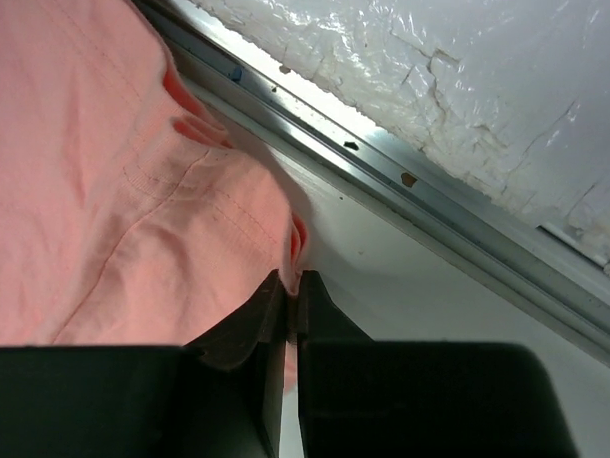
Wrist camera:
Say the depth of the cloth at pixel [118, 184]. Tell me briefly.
Roughly 15.0 cm from the viewpoint.
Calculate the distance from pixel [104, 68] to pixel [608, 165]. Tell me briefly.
Just about 17.4 cm.
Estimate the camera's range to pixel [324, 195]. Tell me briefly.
13.8 cm, roughly.
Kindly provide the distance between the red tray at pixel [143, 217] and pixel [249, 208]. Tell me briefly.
I'd need a view that shows the red tray, and this one doesn't.
